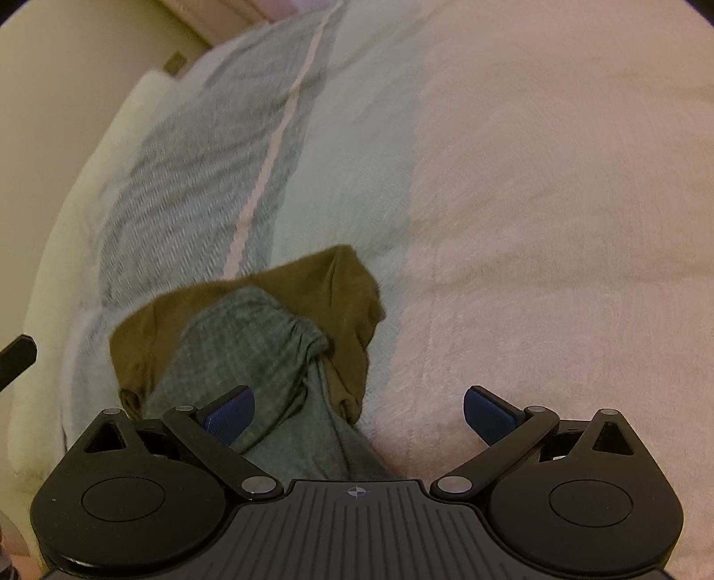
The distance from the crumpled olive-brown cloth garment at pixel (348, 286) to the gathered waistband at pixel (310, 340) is 6.9 centimetres.
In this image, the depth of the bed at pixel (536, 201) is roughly 28.9 centimetres.
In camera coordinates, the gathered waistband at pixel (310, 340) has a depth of 31.7 centimetres.
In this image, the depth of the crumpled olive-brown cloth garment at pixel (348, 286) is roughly 34.1 centimetres.
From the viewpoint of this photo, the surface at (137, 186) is 49.2 centimetres away.
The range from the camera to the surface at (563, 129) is 28.8 centimetres.
